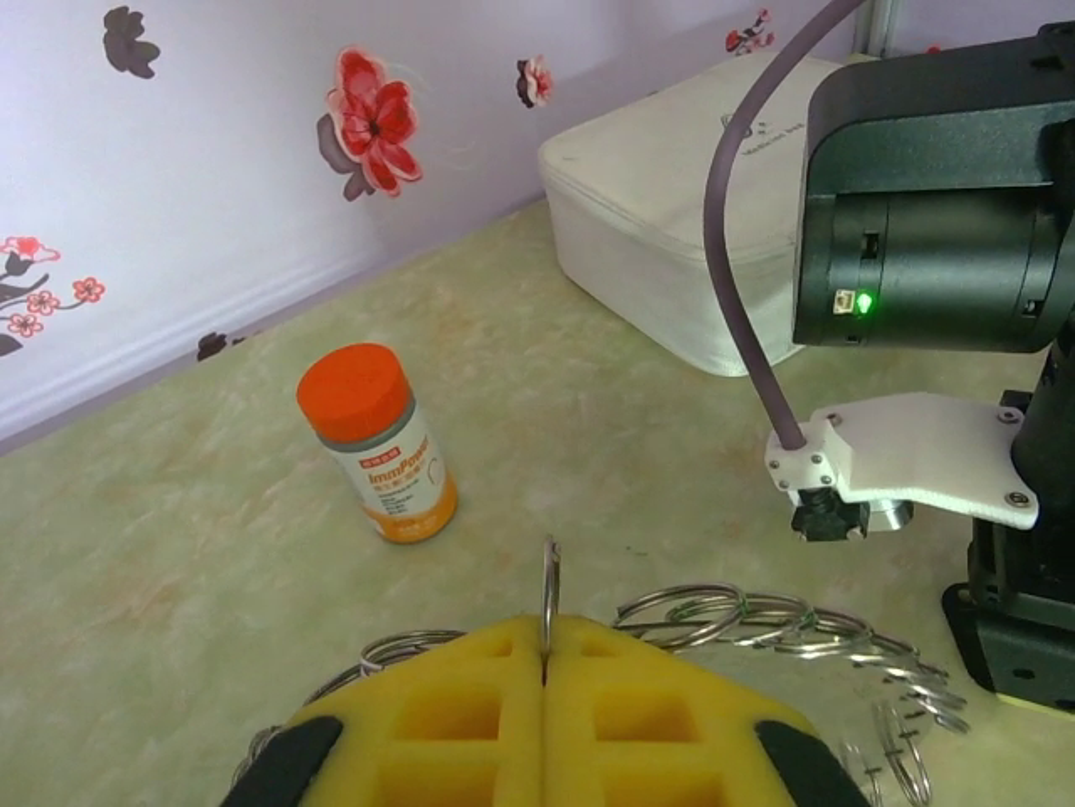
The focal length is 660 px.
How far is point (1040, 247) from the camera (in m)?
0.145
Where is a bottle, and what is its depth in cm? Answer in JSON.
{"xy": [356, 399], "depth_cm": 30.6}
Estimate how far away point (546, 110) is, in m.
0.622
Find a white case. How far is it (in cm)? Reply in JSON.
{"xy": [625, 172], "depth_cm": 44.7}
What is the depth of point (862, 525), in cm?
22.7
